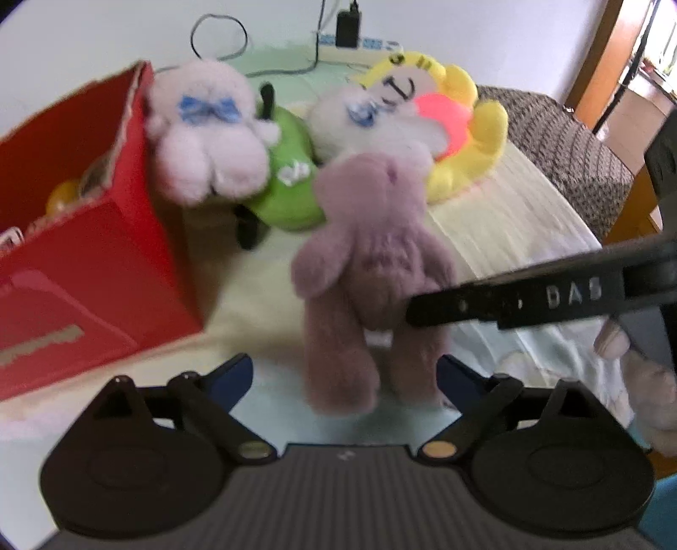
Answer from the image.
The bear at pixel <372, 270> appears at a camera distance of 164 mm.
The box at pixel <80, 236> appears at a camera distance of 91 mm.
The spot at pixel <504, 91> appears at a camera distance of 799 mm.
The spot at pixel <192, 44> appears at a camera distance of 417 mm.
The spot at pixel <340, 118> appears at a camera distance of 224 mm.
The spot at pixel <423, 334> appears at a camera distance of 167 mm.
